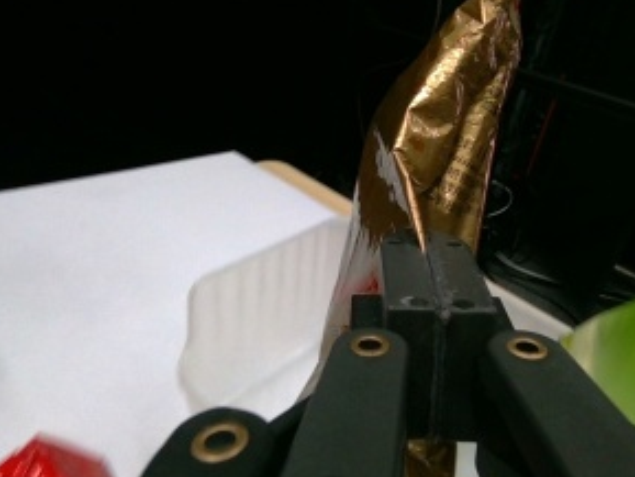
Would you say the spot at pixel (539, 174) lies more than 300 centimeters from where the camera is? (Y/N)
N

Please compute the straight-line distance between the spot at pixel (605, 181) and the spot at pixel (429, 126). [cm]
141.3 centimeters

depth of the spot at pixel (350, 365)
[cm]
6.4 centimeters

Depth-wise, which is further back, the spot at pixel (339, 256) or the spot at pixel (60, 467)?
the spot at pixel (339, 256)

